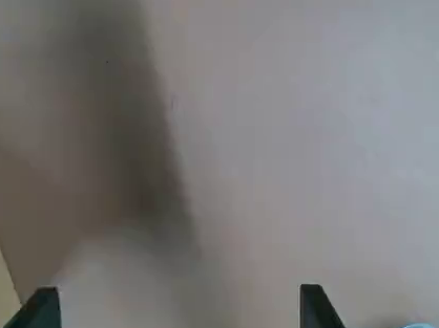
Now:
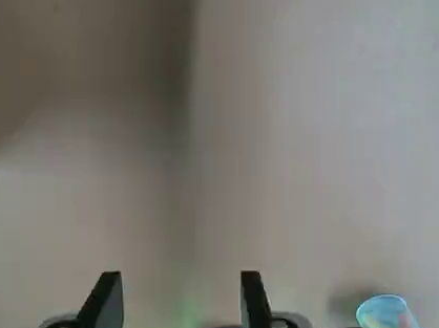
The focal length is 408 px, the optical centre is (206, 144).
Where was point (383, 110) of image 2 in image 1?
[315, 164]
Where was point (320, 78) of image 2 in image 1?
[254, 156]
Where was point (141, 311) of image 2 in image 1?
out of view
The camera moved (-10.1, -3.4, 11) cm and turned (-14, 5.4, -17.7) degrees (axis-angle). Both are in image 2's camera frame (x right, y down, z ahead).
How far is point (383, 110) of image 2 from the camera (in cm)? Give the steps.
In image 1: (315, 164)
Lens distortion: small
Corrected for the turn = (315, 164) rotated by (14, -5.4, 17.7) degrees = (280, 92)
Shift in x = 280 - 383 = -103 px
Pixels from centre = 280 - 206 = 74 px
Depth = (focal length * move right - pixels from centre * move ahead) / shift = (408 * (-10.1) - 74 * 11) / (-103) = (-4120.8 - 814) / (-103) = -4934.8 / (-103) = 47.9 cm
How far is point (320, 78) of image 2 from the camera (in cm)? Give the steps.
In image 1: (254, 156)
Lens distortion: small
Corrected for the turn = (254, 156) rotated by (14, -5.4, 17.7) degrees = (226, 65)
Shift in x = 226 - 320 = -94 px
Pixels from centre = 226 - 206 = 20 px
Depth = (focal length * move right - pixels from centre * move ahead) / shift = (408 * (-10.1) - 20 * 11) / (-94) = (-4120.8 - 220) / (-94) = -4340.8 / (-94) = 46.2 cm
